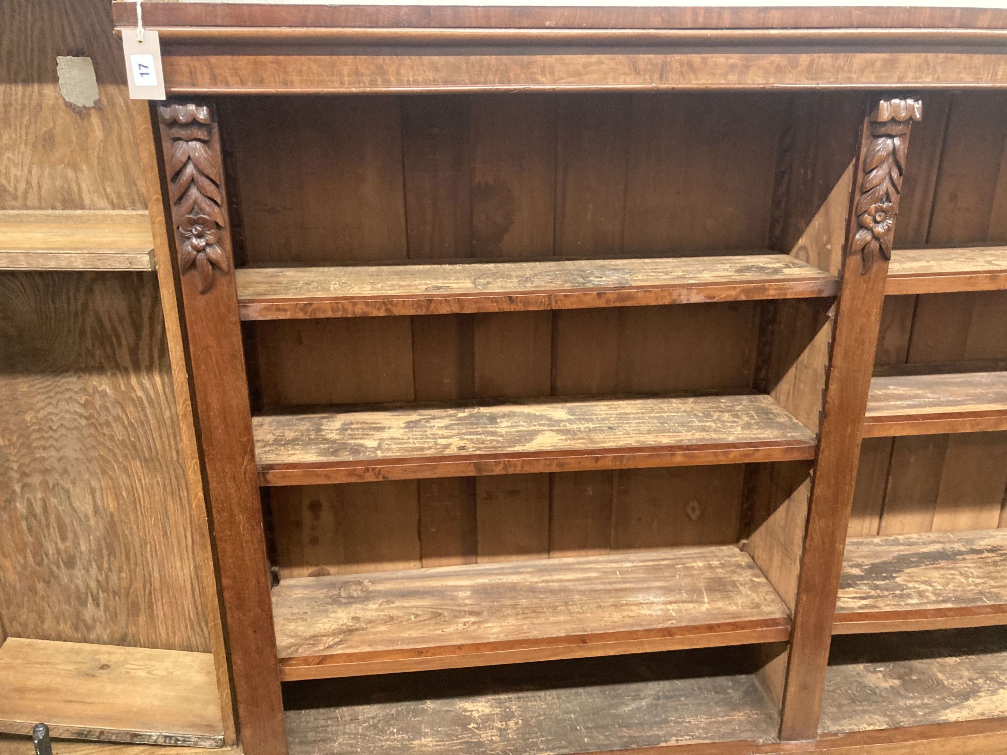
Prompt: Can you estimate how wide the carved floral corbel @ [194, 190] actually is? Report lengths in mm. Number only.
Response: 69

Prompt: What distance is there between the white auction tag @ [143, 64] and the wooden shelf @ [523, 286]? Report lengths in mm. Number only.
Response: 586

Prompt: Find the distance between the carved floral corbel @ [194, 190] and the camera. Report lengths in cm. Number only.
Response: 133

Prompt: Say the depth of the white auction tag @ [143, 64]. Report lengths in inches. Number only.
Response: 50

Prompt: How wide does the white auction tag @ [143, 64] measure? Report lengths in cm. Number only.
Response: 4

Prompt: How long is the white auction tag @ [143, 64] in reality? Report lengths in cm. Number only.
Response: 9

